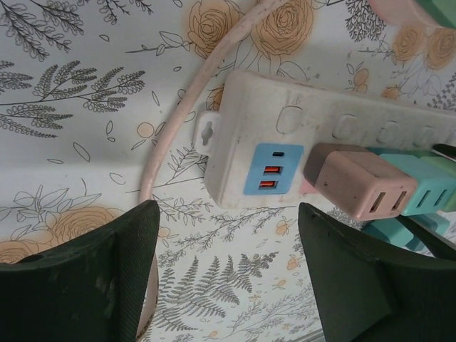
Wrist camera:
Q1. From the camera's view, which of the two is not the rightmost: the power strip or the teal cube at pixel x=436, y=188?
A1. the power strip

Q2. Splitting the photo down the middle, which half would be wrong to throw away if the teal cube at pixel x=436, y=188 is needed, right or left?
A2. right

